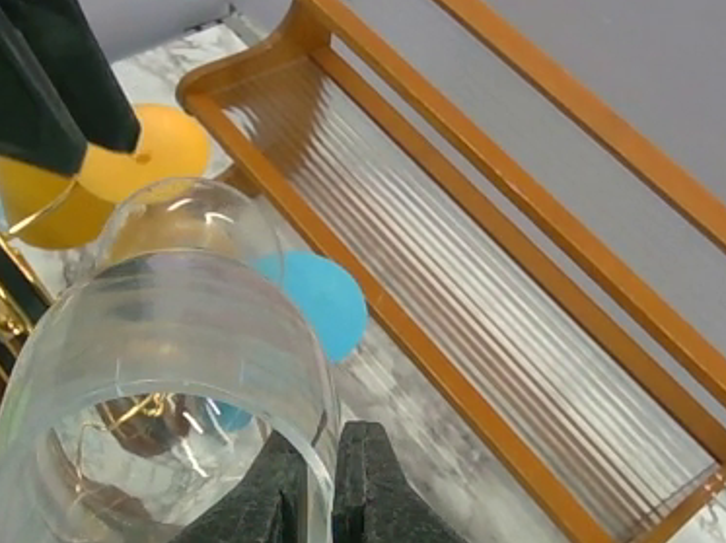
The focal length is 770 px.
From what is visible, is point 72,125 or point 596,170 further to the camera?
point 596,170

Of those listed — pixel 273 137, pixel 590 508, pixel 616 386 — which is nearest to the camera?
pixel 590 508

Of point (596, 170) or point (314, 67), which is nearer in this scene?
point (596, 170)

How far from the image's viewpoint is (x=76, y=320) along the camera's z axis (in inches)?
6.11

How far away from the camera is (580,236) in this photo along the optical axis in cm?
41.7

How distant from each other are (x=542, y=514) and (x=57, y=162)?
20.01 inches

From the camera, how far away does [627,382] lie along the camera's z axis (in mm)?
534

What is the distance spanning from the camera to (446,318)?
1.795 ft

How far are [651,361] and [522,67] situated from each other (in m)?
0.221

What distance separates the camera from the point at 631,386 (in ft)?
1.746

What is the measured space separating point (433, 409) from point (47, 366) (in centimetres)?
54.6

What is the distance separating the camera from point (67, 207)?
435mm

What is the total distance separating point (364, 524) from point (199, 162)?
362 mm

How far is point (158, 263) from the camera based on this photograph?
0.171 m

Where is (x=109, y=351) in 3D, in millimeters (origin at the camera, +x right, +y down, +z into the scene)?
(-48, 15, 144)

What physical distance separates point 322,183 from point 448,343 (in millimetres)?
173

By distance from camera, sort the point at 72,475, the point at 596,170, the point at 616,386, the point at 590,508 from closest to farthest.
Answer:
the point at 72,475 → the point at 590,508 → the point at 616,386 → the point at 596,170

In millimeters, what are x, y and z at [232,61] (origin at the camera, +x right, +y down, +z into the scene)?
(-106, -170, 640)

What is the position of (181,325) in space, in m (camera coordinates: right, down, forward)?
(-0.036, 0.011, 0.152)

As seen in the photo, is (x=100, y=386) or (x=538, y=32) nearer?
(x=100, y=386)

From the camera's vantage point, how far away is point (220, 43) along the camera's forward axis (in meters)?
0.927

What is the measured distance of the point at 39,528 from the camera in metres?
0.145

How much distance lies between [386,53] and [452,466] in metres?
0.341
